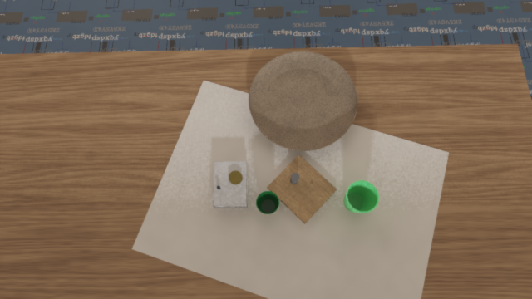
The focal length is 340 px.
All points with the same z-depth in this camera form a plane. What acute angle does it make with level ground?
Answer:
17 degrees
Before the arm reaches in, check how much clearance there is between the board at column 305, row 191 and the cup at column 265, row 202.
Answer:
0.4 in
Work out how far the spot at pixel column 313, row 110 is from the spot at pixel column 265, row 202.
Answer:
10.0 in
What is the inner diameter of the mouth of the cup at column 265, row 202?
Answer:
1.8 in
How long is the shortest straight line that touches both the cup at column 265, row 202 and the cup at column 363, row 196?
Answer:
5.5 in
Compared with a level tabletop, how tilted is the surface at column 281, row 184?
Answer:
0 degrees
